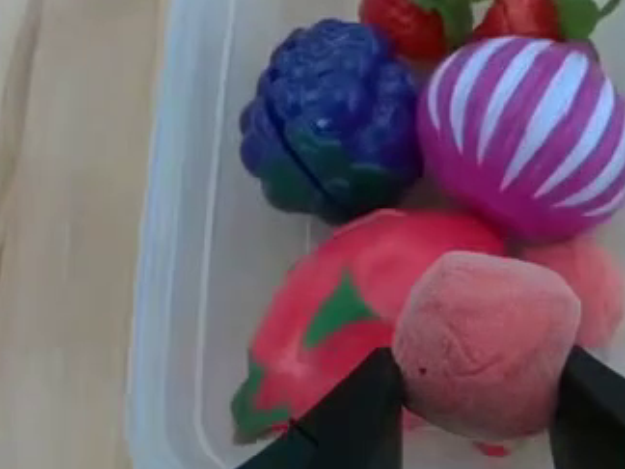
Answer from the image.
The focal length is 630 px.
Between the surface at column 0, row 288 and the surface at column 195, row 325, the nearer to the camera turns out to be the surface at column 195, row 325.
The picture puts the surface at column 197, row 410 at a depth of 14.6 cm.
Looking through the camera, the surface at column 334, row 404 is about 8.1 cm away.
Measured in 3D, the distance from the surface at column 334, row 404 to the surface at column 197, row 410 is 7.3 cm.
Along the camera's viewing axis, the surface at column 232, row 27 is 18.1 cm out.
The estimated depth of the surface at column 552, row 390 from the camera is 8.8 cm.
In the real scene, the surface at column 552, row 390 and the surface at column 195, row 325 are separated by 9.1 cm, point to point.
